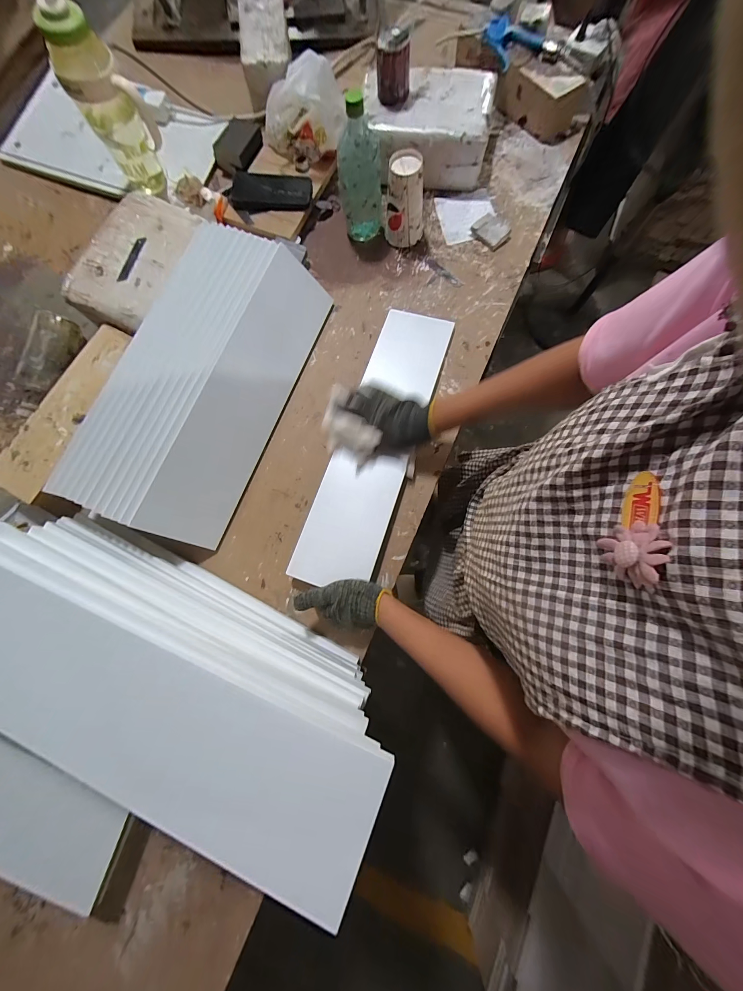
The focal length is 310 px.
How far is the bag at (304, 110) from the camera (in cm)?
66.7
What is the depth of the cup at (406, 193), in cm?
63.1
